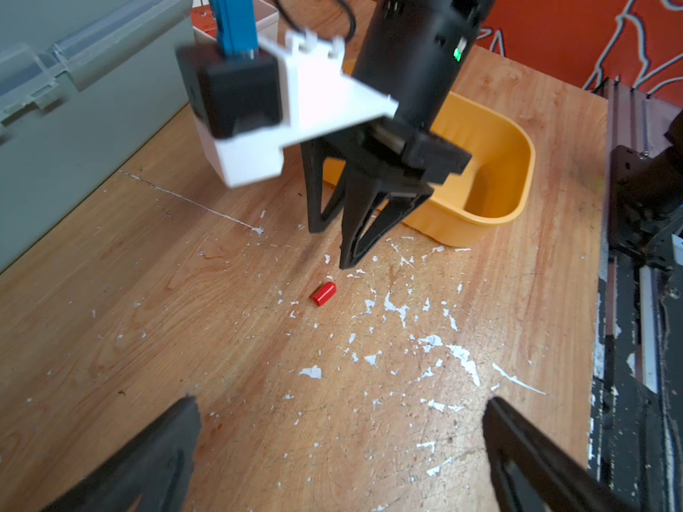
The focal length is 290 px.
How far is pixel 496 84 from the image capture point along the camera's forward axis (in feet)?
1.601

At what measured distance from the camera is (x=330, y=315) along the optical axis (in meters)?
0.267

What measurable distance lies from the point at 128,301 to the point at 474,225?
1.045ft

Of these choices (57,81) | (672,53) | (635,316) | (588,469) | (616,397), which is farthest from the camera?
(672,53)

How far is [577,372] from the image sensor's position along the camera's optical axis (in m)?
0.275

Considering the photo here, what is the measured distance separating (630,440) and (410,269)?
0.749 ft

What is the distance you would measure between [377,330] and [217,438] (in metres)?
0.148

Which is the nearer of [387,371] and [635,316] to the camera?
[387,371]

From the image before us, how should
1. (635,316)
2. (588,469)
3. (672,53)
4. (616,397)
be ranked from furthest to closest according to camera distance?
(672,53) > (635,316) > (616,397) > (588,469)

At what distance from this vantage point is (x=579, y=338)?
0.954ft

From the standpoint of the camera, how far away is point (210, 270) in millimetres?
270

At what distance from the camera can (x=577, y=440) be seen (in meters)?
0.248

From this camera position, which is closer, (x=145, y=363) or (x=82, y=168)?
(x=145, y=363)

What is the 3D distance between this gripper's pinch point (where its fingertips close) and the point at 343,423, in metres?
0.152

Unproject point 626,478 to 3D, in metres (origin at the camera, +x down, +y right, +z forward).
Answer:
(0.169, 0.231, 0.241)

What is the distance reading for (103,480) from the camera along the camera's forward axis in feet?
0.208

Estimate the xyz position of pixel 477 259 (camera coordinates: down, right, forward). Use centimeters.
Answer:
(0.3, 14.8, 31.7)

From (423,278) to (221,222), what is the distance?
21.5 centimetres

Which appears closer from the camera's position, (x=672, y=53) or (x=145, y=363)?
(x=145, y=363)

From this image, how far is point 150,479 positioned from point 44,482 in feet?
0.661

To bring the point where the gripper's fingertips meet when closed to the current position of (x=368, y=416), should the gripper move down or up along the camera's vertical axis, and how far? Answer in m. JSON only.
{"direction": "down", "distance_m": 0.072}

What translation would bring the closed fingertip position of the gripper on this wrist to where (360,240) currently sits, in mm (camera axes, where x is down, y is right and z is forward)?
(-60, 16, 132)

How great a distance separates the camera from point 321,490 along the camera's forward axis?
20.9cm

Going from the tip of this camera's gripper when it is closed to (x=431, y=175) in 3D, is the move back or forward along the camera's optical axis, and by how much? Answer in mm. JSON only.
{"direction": "forward", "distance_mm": 77}

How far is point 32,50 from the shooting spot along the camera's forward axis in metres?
0.190

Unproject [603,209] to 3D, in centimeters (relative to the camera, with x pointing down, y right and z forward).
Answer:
(-5.8, 34.6, 38.3)

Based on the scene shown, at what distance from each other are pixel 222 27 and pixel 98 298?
247 mm
